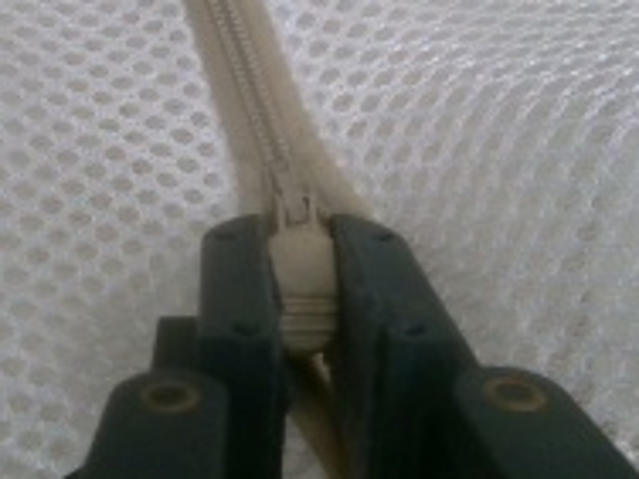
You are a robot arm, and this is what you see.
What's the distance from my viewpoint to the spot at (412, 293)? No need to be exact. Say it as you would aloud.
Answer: Eight centimetres
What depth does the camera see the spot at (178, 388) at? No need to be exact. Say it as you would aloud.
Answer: Seven centimetres
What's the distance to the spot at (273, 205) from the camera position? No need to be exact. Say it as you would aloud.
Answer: Ten centimetres
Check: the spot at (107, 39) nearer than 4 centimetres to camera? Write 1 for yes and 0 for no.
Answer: 0
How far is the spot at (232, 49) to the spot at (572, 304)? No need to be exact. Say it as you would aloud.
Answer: Six centimetres
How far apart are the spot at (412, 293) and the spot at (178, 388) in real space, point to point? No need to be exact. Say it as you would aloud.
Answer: Three centimetres
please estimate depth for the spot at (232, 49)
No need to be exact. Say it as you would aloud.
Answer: Ten centimetres
